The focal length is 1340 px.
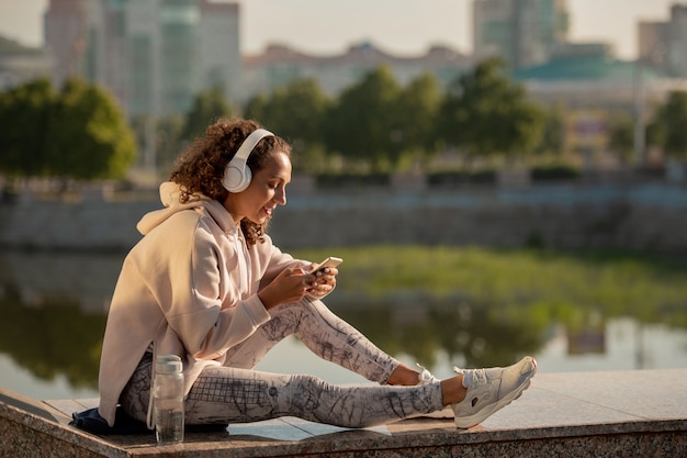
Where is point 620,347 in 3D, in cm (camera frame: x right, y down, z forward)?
(365, 156, 1766)

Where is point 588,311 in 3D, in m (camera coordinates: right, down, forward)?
(3.90, 1.31, 21.30)

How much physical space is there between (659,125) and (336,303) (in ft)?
83.7

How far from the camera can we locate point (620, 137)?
167 feet

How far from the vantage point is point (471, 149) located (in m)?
38.2

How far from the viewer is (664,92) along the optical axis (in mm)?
62250

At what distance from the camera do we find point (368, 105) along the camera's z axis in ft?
131

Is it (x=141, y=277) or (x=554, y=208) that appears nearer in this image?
(x=141, y=277)

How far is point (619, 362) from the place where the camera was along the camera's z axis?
1628cm

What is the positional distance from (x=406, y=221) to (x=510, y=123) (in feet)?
22.9

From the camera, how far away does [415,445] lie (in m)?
3.37

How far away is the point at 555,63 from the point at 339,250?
4315 cm

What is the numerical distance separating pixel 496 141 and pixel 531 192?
5495mm

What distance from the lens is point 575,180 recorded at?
112ft

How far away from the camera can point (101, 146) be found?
114ft

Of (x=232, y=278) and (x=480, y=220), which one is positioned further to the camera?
(x=480, y=220)

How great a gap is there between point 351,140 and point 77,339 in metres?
20.9

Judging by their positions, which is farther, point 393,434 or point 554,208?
point 554,208

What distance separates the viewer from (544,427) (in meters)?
3.48

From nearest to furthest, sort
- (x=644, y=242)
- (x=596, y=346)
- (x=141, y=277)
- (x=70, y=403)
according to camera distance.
(x=141, y=277), (x=70, y=403), (x=596, y=346), (x=644, y=242)

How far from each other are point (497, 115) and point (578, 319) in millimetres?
17570

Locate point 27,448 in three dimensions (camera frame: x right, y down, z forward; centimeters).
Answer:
(-79, 55, 335)

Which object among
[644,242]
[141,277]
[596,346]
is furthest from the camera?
[644,242]
